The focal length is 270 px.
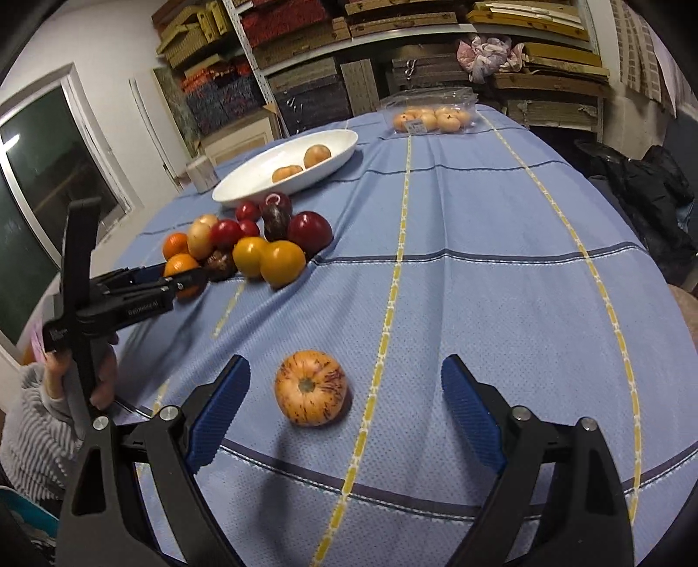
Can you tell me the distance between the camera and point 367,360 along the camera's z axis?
0.16 m

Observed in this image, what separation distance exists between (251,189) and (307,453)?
42.5 centimetres

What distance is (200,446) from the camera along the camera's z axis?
6.2 centimetres

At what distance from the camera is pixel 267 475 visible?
0.12 metres

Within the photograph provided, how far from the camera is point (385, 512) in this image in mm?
92

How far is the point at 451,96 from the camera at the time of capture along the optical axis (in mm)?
346

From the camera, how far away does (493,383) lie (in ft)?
0.40

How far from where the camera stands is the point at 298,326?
0.19 metres

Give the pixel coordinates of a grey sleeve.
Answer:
[36, 440]

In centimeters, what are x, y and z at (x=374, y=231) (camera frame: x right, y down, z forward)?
(2.8, -5.2, 24.6)

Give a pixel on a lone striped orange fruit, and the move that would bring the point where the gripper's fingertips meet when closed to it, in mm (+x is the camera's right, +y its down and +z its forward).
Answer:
(311, 388), offset (-18, 14, -3)

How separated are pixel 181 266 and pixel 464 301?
26.2cm

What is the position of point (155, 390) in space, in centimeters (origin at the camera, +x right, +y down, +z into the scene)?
(-17.3, 9.4, 18.6)

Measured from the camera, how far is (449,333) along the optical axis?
15.1 centimetres

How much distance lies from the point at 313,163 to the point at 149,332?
297 mm

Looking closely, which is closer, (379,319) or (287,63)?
(379,319)

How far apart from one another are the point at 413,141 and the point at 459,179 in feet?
0.58

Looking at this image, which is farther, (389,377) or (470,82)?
(470,82)

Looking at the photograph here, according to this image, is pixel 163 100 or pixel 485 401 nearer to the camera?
pixel 485 401
